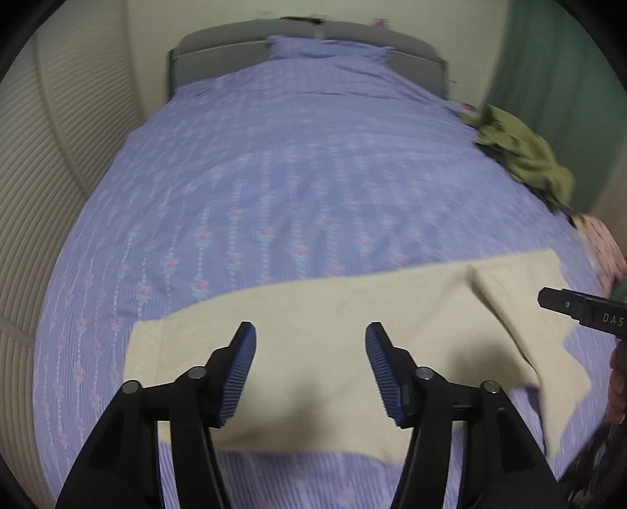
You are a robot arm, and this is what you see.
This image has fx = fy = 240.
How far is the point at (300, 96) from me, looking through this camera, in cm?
Looks like 76.4 cm.
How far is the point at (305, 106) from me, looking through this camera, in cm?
Looks like 69.9 cm.
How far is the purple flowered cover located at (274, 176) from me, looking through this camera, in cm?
Looks like 45.2 cm.
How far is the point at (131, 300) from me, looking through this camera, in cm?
Looks like 29.8 cm.
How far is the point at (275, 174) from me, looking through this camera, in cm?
Looks like 45.7 cm.
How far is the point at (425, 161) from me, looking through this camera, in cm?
Looks like 53.7 cm.
